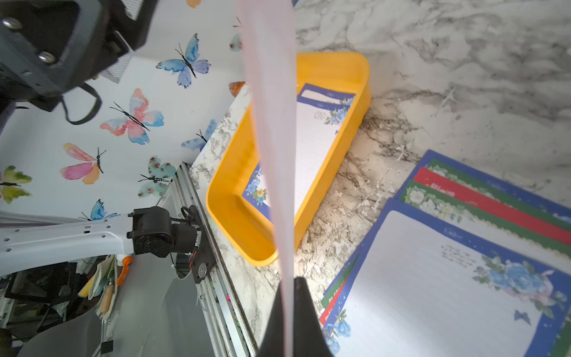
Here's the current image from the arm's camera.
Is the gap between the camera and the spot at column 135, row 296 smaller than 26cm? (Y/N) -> N.
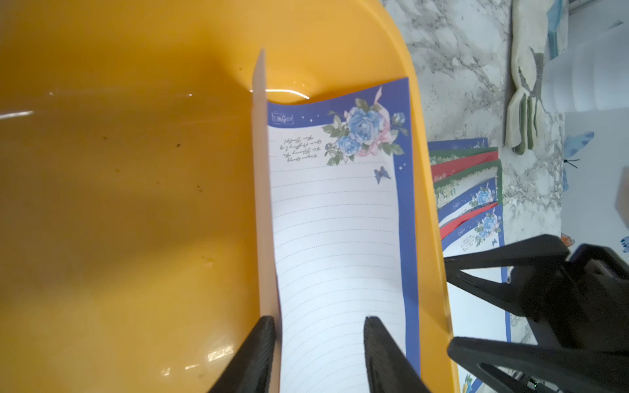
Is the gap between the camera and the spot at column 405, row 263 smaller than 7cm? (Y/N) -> N.
